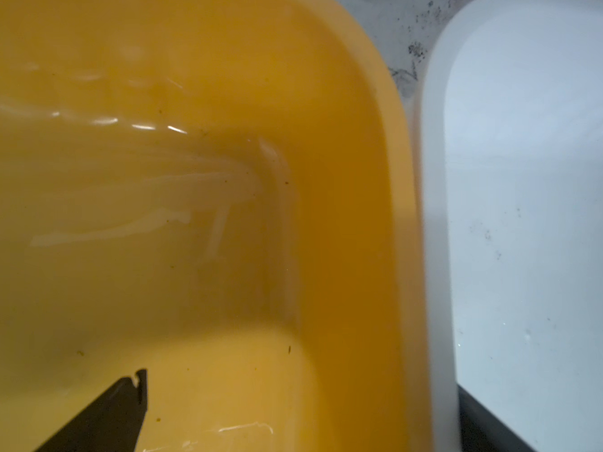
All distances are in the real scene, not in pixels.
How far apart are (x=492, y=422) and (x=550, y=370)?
13.9 cm

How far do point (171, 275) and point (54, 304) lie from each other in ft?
0.15

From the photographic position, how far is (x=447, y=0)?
0.18 metres

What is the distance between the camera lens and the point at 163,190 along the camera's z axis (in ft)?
0.42

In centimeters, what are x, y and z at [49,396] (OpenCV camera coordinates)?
(-9.8, 6.2, 11.1)

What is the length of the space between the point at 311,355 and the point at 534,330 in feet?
0.43

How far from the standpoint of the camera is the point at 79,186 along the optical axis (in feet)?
0.39

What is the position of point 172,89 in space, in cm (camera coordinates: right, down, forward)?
(-5.1, -5.1, 11.6)

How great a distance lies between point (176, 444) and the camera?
0.12m

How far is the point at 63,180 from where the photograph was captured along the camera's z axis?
0.12 m

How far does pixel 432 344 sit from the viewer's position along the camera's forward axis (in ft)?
0.25

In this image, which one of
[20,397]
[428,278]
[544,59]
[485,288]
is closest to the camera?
[428,278]

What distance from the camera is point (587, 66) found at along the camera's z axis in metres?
0.14

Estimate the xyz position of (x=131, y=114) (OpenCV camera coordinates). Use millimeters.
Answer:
(-73, -45, 124)

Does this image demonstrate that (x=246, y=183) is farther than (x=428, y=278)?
Yes

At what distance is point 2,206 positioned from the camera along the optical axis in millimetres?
111

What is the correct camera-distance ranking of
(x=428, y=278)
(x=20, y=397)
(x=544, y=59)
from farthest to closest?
(x=544, y=59)
(x=20, y=397)
(x=428, y=278)

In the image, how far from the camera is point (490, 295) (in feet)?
0.56

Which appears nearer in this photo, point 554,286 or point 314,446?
point 314,446

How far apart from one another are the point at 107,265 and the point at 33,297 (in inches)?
1.13

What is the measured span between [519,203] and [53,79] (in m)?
0.23

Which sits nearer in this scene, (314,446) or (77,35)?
(77,35)

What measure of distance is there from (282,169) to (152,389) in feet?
0.34
